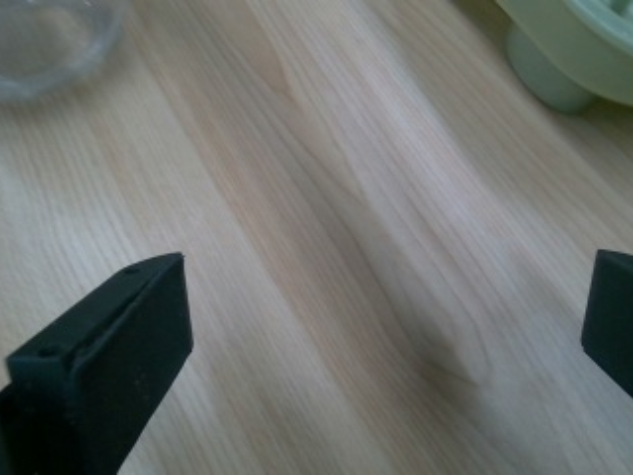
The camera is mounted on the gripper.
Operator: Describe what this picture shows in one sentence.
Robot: A wrist camera looks at a light wood-grain surface, with dark gripper fingers at the lower left and right edges, part of a clear rounded object at the top left and part of a pale green object at the top right.
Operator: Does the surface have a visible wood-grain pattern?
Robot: Yes, it has a visible wood-grain pattern.
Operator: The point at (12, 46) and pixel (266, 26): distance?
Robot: about 0.09m
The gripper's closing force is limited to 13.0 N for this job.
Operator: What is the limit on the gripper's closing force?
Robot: The closing force is limited to 13.0 N.
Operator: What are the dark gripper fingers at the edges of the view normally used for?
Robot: They are normally used for grasping and holding objects.
